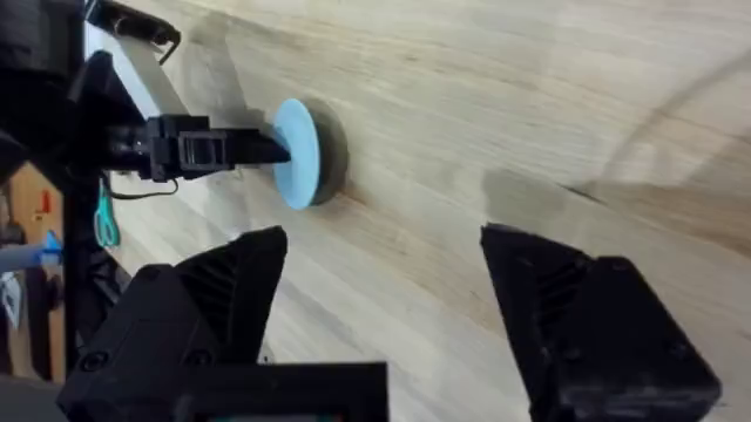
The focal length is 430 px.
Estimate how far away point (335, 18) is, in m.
0.413
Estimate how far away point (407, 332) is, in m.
0.416
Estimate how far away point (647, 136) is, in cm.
27.2
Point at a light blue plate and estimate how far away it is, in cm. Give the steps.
Location: (298, 171)
Endpoints: (297, 100), (297, 209)
Span in pixels = 209 − 100 = 109 px
Actual span ≈ 11.3 cm
Distance from the camera = focal length × actual span ÷ span in pixels = 430 × 11.3 ÷ 109 = 44.6 cm
